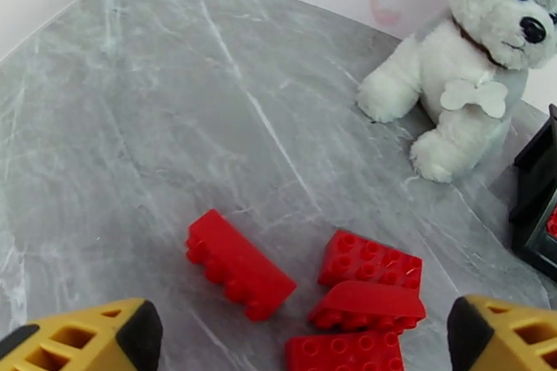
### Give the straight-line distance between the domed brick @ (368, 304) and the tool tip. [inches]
4.2 in

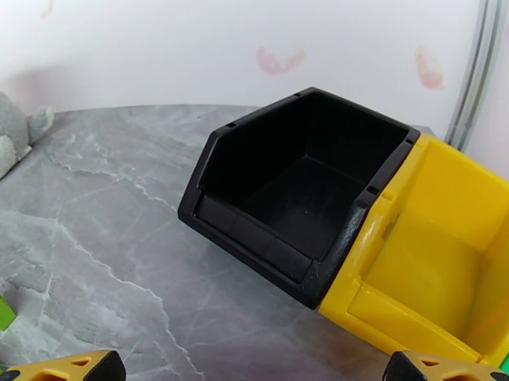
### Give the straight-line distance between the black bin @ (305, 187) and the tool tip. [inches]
8.9 in

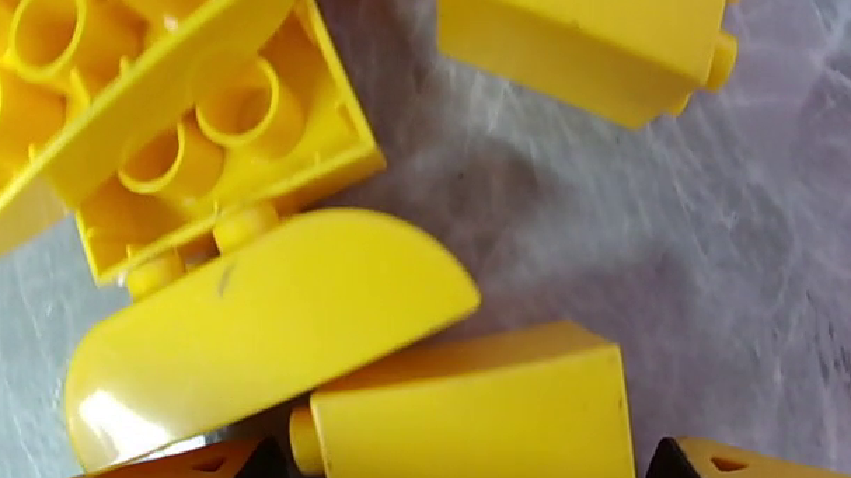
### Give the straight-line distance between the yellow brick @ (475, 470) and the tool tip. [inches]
1.1 in

